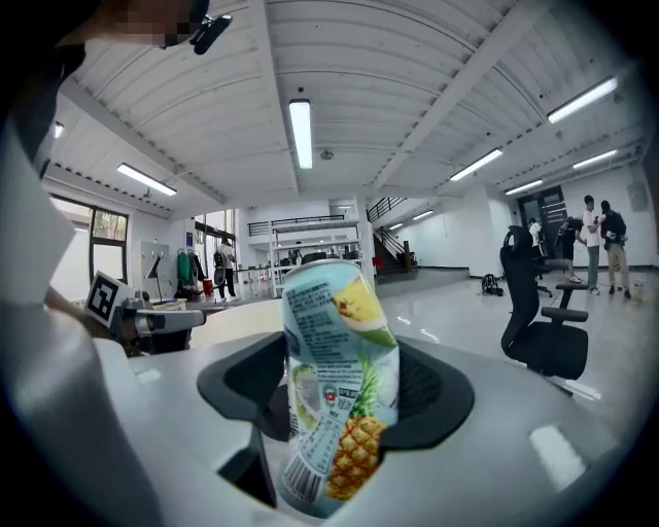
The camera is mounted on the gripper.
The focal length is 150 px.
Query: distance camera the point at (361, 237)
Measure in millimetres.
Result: 3537 mm
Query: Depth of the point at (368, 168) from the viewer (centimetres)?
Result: 291.9 cm
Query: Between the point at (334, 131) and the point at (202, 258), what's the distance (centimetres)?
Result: 605.9 cm
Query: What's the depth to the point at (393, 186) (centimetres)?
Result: 375.0 cm
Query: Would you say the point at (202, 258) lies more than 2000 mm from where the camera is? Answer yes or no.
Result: yes
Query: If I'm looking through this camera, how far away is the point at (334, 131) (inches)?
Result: 72.3 in
